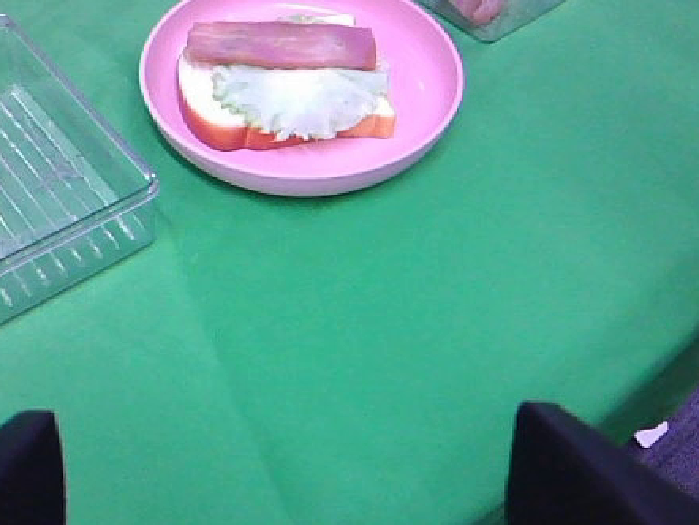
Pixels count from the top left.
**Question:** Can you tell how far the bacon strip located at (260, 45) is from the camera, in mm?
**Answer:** 522

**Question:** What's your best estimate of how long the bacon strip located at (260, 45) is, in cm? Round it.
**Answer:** 13

